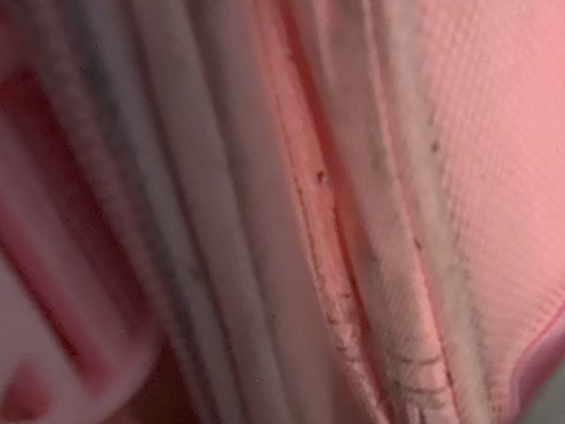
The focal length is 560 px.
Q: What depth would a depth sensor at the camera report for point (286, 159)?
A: Somewhere near 2.7 in.
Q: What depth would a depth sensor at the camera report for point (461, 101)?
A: Somewhere near 3.1 in.
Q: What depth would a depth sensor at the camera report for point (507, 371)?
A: Somewhere near 3.6 in.
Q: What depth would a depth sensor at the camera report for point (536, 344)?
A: Somewhere near 4.0 in.
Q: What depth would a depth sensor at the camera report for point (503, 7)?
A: Somewhere near 3.4 in.
